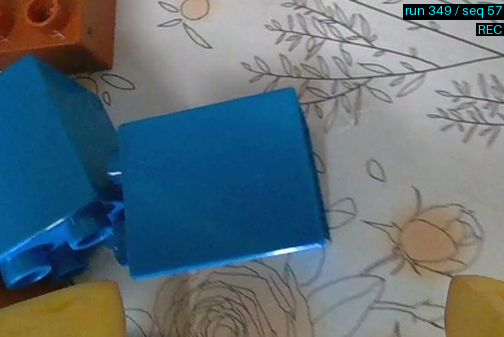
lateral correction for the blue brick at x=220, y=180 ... left
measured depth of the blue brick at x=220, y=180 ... 9.5 cm
